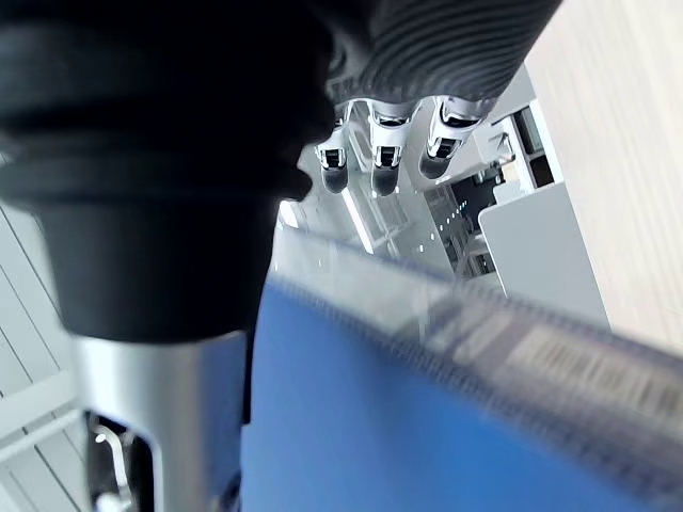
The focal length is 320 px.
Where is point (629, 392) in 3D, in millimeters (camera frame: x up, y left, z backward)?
(-30, -72, -76)

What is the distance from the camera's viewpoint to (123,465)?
0.058m

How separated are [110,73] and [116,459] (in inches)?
2.51

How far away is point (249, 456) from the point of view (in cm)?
14.8

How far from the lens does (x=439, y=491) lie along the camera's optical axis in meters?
0.091

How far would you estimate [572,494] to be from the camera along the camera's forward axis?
0.070 m

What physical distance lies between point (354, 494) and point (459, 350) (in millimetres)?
64

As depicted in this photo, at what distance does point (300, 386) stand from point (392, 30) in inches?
4.54

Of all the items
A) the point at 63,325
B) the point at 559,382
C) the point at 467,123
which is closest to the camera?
the point at 63,325

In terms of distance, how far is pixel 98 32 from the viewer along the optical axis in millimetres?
41

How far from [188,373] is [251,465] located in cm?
11.7

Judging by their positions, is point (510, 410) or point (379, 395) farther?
point (379, 395)

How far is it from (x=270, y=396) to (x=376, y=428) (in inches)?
2.07

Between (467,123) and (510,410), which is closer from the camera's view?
(510,410)

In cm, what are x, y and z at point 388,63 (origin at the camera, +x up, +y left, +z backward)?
(4.8, -1.3, -7.5)

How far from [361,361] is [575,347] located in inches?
2.43

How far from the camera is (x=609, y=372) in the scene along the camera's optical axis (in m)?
0.081

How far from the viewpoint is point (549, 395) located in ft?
0.261

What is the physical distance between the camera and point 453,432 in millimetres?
87

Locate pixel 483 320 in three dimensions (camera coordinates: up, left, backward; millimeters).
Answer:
(-17, -49, -103)

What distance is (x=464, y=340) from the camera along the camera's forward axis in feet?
0.320

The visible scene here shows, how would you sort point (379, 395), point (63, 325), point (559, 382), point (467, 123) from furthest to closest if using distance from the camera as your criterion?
1. point (467, 123)
2. point (379, 395)
3. point (559, 382)
4. point (63, 325)

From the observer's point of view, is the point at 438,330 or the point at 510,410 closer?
the point at 510,410
